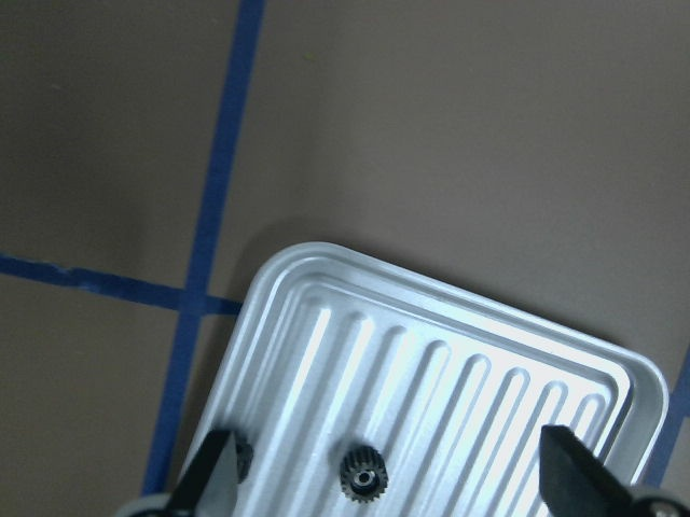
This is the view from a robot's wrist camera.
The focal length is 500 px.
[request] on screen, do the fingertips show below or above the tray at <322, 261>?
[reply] Below.
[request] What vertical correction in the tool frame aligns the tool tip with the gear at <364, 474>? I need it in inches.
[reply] down: 1.9
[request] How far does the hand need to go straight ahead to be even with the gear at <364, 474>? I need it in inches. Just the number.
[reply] 2.5
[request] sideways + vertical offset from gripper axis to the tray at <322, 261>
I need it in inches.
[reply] left: 0.9; up: 2.0
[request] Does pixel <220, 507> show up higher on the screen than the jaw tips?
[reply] No.
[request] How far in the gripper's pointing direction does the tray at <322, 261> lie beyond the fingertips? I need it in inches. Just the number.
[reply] 2.4
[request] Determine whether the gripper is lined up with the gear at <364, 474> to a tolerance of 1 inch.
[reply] No.
